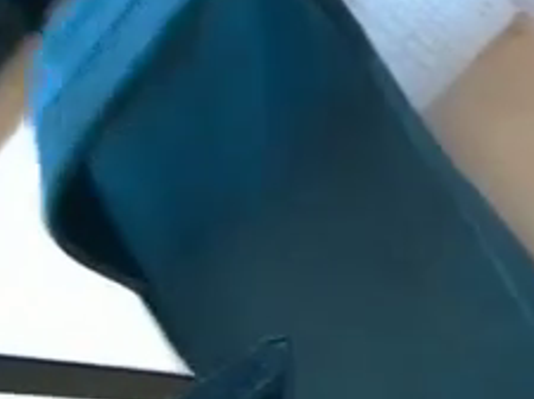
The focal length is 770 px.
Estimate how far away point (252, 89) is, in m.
0.190
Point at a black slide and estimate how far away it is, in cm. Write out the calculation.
Pixel: (257, 193)
Edge pixels: (179, 350), (439, 148)
Apparent size = √((439 - 179)² + (350 - 148)²) = 329 px
True size ≈ 8.2 cm
Depth = focal length × true size / apparent size = 770 × 8.2 / 329 = 19.2 cm
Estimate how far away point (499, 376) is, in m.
0.155
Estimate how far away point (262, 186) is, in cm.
18.9
